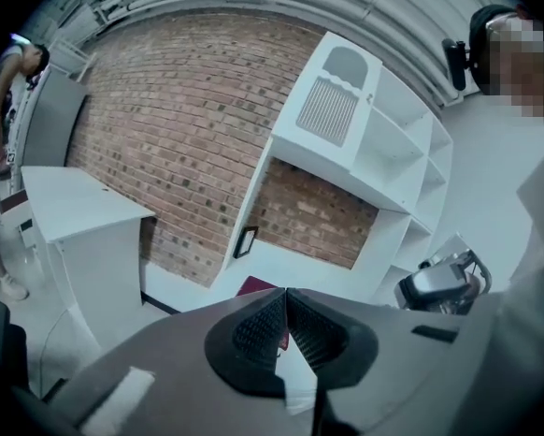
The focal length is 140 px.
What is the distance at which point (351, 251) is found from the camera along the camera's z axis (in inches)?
34.44

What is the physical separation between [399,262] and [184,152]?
1.417 m

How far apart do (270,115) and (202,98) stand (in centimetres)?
45.2

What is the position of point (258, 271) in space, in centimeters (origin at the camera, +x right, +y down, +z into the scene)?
(-6.9, 26.7, 67.6)

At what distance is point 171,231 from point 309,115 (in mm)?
950

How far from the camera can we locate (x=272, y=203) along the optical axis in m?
0.808

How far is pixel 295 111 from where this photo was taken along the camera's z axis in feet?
1.458

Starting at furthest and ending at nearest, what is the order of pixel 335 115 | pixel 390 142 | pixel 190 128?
pixel 190 128
pixel 390 142
pixel 335 115

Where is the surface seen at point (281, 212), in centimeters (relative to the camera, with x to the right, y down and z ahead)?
(5.7, -3.0, 81.6)

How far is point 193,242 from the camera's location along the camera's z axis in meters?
0.809

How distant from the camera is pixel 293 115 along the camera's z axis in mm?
448

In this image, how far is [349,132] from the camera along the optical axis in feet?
1.451

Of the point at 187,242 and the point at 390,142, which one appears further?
the point at 187,242

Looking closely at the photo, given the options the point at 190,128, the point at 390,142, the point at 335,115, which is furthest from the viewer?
the point at 190,128

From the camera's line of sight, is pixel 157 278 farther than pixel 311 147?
Yes

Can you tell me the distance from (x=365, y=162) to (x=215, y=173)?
0.840m

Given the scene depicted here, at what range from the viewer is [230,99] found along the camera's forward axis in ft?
2.294

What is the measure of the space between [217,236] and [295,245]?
476 millimetres

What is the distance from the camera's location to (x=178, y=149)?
0.720 meters

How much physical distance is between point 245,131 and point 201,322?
0.876 meters

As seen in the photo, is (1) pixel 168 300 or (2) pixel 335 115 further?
(1) pixel 168 300

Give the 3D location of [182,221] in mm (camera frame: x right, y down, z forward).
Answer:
(-538, 18, 784)

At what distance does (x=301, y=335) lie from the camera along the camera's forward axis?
8.3cm
